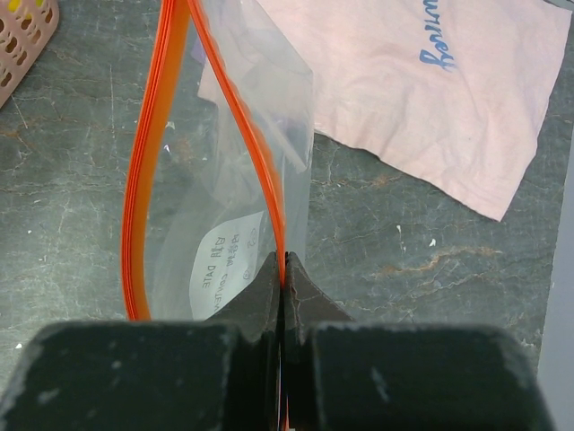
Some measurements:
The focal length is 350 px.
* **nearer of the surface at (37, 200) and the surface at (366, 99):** surface at (37, 200)
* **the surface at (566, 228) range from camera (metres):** 0.461
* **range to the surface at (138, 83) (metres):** 0.335
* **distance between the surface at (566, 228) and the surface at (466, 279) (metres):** 0.175
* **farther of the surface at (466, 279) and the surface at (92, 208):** surface at (466, 279)
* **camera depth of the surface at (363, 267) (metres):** 0.380
